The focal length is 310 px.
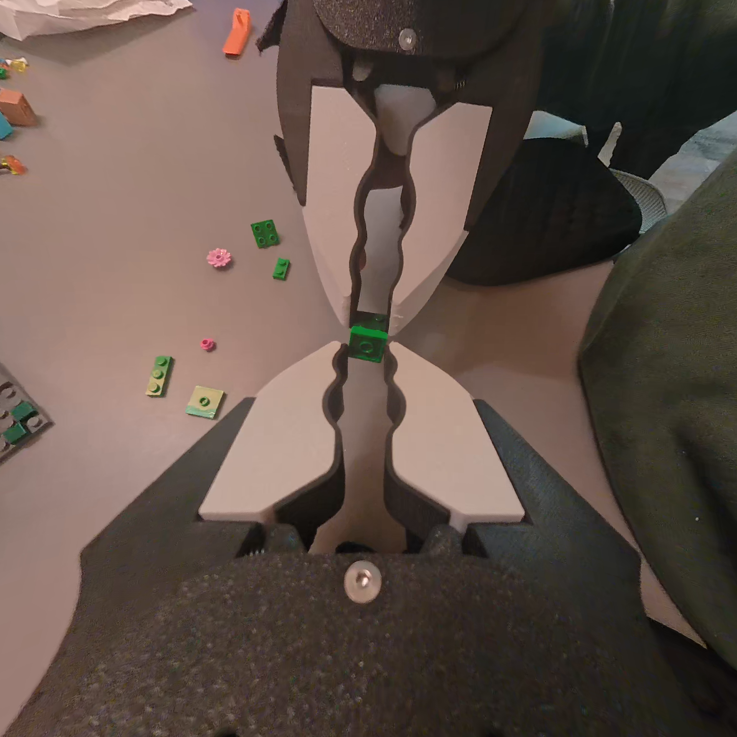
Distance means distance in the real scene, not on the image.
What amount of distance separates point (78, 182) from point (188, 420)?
214 millimetres

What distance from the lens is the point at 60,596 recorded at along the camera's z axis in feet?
0.448

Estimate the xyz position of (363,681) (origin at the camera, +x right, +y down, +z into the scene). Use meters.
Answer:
(-0.001, 0.040, 0.040)

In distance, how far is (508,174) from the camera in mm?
245

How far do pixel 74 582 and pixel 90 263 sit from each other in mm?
186

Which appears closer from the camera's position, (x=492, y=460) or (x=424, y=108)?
(x=492, y=460)

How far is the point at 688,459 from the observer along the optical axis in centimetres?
15.0

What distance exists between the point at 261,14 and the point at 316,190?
0.414m

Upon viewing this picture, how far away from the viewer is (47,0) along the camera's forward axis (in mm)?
274

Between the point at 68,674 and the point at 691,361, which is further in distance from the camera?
the point at 691,361

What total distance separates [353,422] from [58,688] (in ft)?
0.464

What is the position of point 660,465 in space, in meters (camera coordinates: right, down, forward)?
(0.146, 0.048, 0.155)

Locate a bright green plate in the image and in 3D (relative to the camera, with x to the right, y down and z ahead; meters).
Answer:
(367,346), at (0.000, -0.010, 0.135)

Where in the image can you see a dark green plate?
(375,319)

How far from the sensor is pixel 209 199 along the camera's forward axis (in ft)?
0.776

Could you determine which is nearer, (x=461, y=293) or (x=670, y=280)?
(x=670, y=280)

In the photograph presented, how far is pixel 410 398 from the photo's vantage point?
0.311 feet

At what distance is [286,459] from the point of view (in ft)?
0.242

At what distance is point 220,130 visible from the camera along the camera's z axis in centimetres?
26.8
